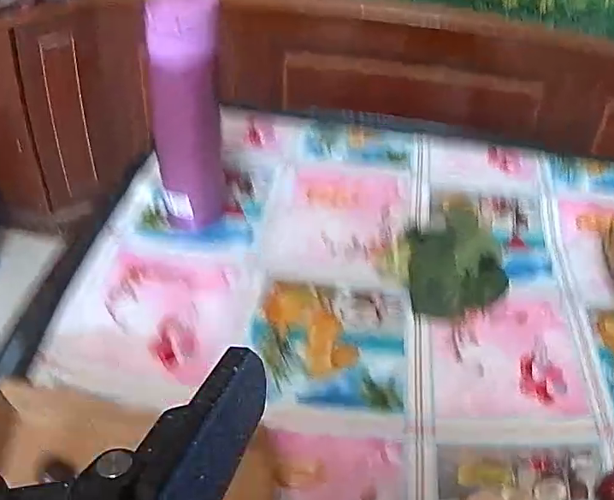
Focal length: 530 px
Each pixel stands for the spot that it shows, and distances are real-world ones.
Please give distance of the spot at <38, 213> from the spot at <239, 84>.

30.8 inches

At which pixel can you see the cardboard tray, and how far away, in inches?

<22, 425>, 13.2 inches

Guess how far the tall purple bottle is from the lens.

16.6 inches

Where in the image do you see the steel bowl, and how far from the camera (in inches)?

no steel bowl visible

